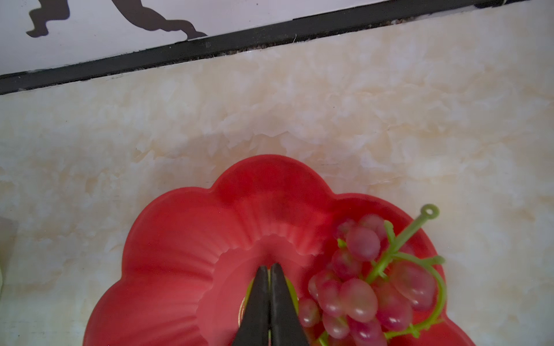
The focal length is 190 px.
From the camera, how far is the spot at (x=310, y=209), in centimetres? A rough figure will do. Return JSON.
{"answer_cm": 15}

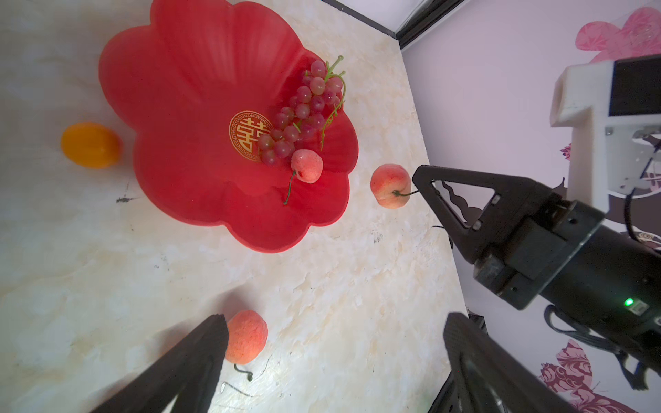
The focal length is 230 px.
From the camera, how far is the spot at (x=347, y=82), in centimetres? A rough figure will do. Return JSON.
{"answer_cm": 42}

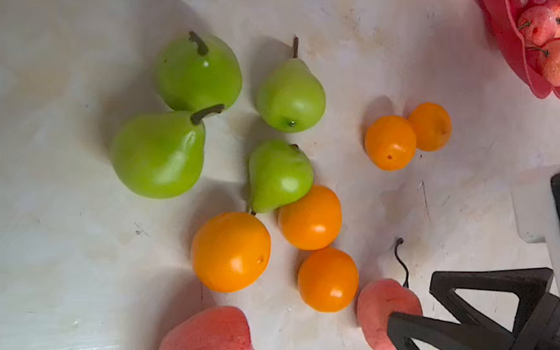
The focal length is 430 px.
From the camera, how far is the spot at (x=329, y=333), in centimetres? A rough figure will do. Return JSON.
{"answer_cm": 27}

